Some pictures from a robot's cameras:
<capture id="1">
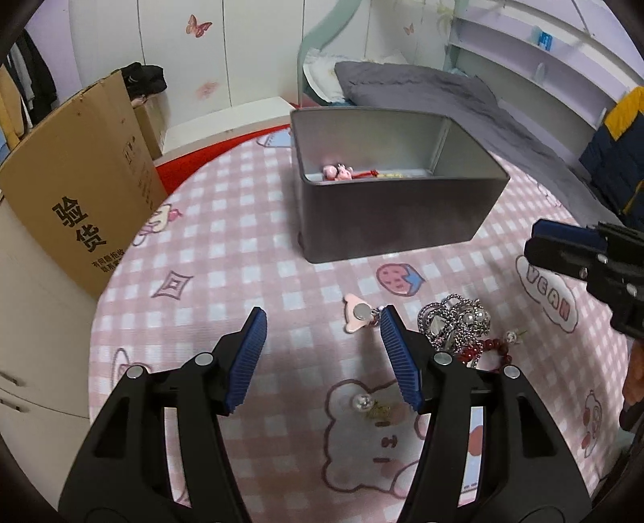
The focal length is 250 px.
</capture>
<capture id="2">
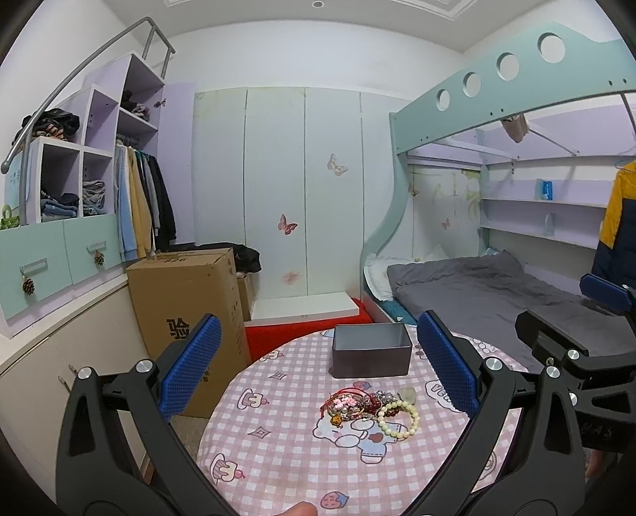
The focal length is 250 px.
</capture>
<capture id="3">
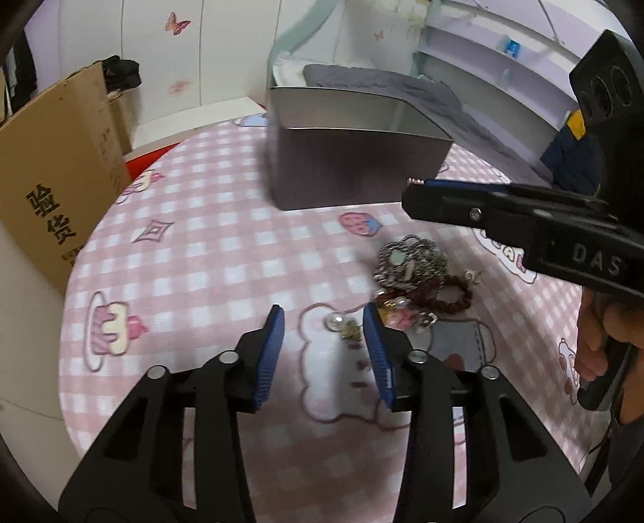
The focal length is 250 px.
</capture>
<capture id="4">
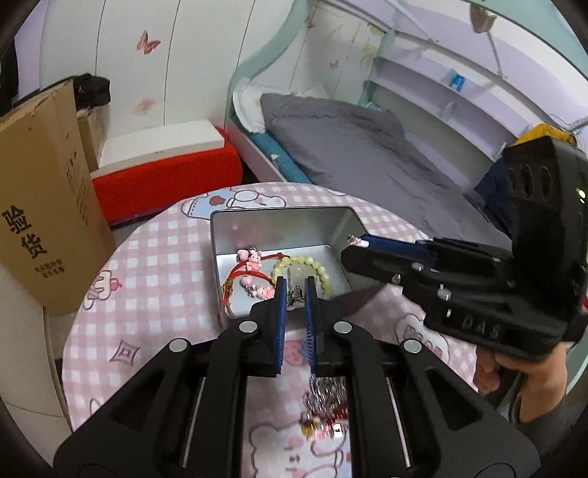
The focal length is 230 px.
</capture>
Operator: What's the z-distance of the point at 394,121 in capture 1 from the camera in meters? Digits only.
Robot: 0.183
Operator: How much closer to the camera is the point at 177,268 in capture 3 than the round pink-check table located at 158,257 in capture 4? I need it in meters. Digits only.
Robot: 0.067
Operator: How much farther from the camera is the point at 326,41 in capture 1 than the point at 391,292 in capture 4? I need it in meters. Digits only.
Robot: 0.720
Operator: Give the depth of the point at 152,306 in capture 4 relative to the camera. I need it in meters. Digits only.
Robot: 0.170
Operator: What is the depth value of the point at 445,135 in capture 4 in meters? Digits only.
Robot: 1.248
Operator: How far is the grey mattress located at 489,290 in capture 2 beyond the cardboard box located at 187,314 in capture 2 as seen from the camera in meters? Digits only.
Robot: 0.287
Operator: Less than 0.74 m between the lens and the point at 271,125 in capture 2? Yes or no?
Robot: No
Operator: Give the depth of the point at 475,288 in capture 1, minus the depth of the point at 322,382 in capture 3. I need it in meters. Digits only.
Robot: 0.043
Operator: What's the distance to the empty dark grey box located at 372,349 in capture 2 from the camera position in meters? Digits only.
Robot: 0.384
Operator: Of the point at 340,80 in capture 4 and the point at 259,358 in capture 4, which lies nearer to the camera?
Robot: point at 259,358 in capture 4
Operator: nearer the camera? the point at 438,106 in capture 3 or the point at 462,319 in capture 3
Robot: point at 462,319 in capture 3
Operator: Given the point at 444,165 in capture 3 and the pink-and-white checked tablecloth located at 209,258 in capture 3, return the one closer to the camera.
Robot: pink-and-white checked tablecloth located at 209,258 in capture 3
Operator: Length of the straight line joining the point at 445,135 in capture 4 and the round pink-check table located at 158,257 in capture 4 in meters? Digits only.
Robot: 1.722
